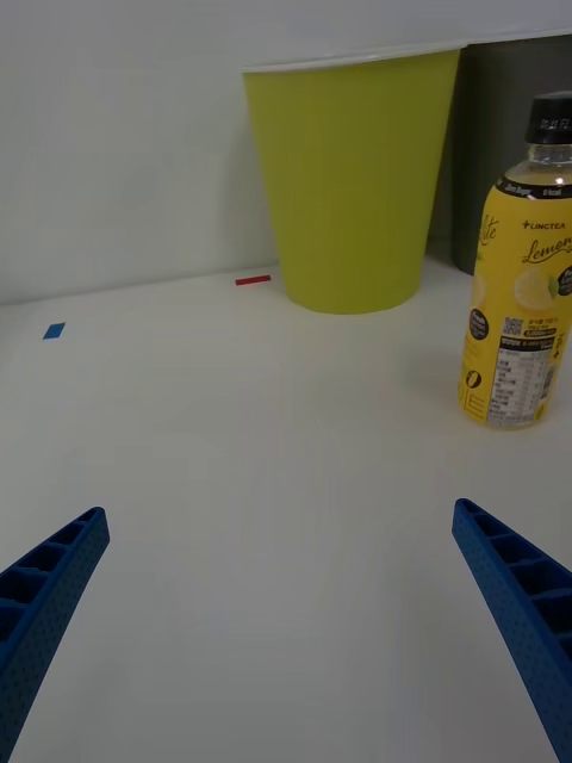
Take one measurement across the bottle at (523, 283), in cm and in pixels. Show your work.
Actual span ≈ 20.4 cm
Edge pixels: (504, 427), (550, 93)
Apparent span = √((550 - 504)² + (427 - 93)²) = 337 px
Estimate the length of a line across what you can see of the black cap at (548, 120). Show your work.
Actual span ≈ 2.4 cm
Edge pixels: (548, 93), (548, 143)
Apparent span = 143 - 93 = 50 px
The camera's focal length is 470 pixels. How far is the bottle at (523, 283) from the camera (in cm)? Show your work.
Depth = focal length × actual span / apparent span = 470 × 20.4 / 337 = 28.5 cm
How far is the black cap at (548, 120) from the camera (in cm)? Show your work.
Depth = focal length × actual span / apparent span = 470 × 2.4 / 50 = 22.6 cm
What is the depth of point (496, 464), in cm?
31.0
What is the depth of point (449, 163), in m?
0.573
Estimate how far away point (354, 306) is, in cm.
49.6
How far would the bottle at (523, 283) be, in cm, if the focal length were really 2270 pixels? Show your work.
Depth = focal length × actual span / apparent span = 2270 × 20.4 / 337 = 137.4 cm
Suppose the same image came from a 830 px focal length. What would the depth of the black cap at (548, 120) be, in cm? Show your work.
Depth = focal length × actual span / apparent span = 830 × 2.4 / 50 = 39.8 cm
